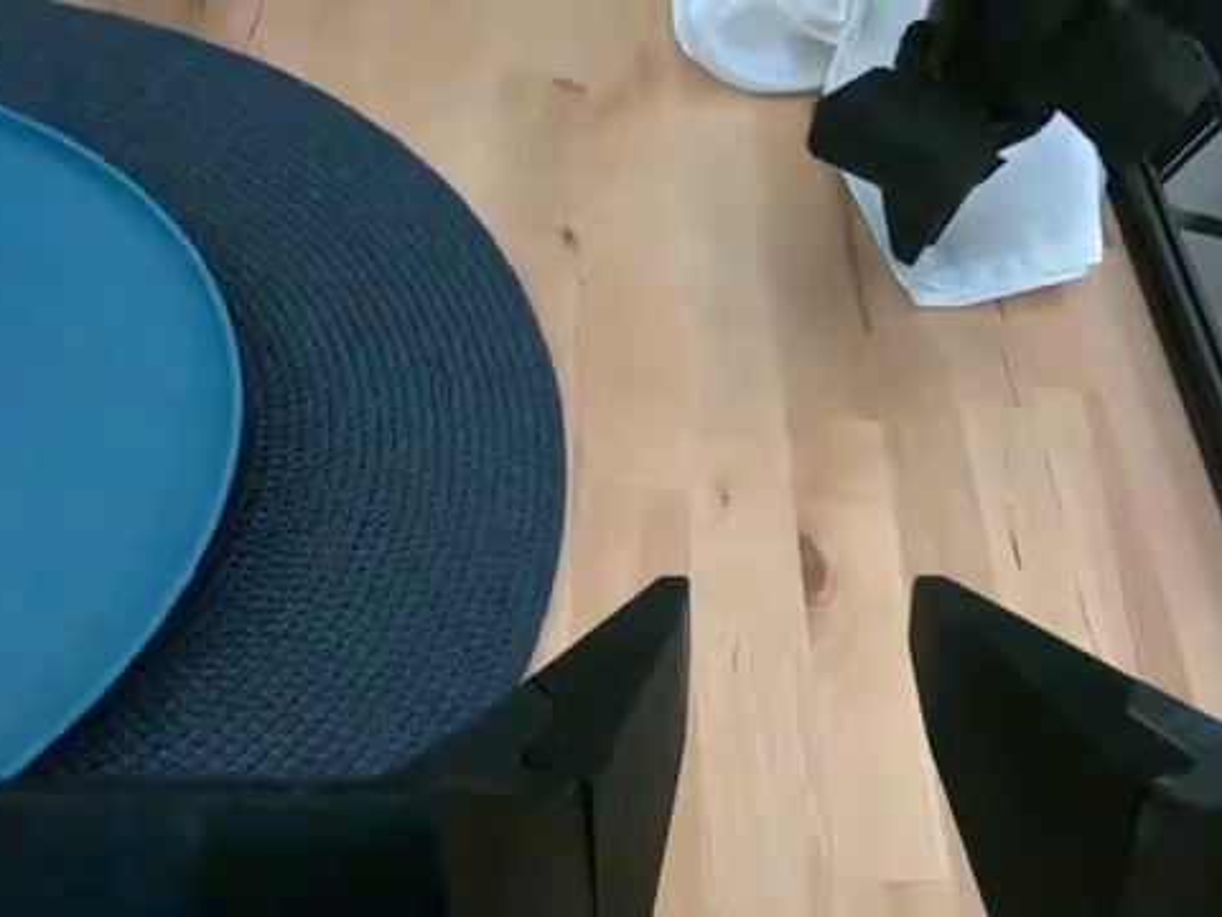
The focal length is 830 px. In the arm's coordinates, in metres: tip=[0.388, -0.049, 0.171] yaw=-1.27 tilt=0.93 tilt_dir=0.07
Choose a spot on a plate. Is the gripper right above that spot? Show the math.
Plate: pixel (67, 334)
Where the gripper would land: (590, 799)
Offset right in the image ~ -0.183 m
Offset up in the image ~ 0.130 m
Image right, in the arm's axes = (cos(yaw), sin(yaw)) = (cos(-1.27), sin(-1.27)) = (0.296, -0.955)
Image up, in the arm's axes = (-sin(yaw), cos(yaw)) = (0.955, 0.296)
Move = offset right * image right + offset up * image up = -0.183 * (0.296, -0.955) + 0.130 * (0.955, 0.296) = (0.070, 0.213) m
New position = tip + move = (0.388, -0.049) + (0.070, 0.213) = (0.458, 0.164) m
Length of the move = sqrt(0.070**2 + 0.213**2) = 0.224 m
Lined up (within 0.02 m)? 0.224 >= 0.02, so no
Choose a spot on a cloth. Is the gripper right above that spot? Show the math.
Cloth: pixel (780, 47)
Where the gripper would land: (590, 799)
Offset right in the image ~ 0.067 m
Offset up in the image ~ 0.379 m
Image right, in the arm's axes = (cos(yaw), sin(yaw)) = (cos(-1.27), sin(-1.27)) = (0.296, -0.955)
Image up, in the arm's axes = (-sin(yaw), cos(yaw)) = (0.955, 0.296)
Move = offset right * image right + offset up * image up = 0.067 * (0.296, -0.955) + 0.379 * (0.955, 0.296) = (0.382, 0.048) m
New position = tip + move = (0.388, -0.049) + (0.382, 0.048) = (0.770, -0.001) m
Length of the move = sqrt(0.382**2 + 0.048**2) = 0.385 m
Lined up (within 0.02 m)? 0.385 >= 0.02, so no
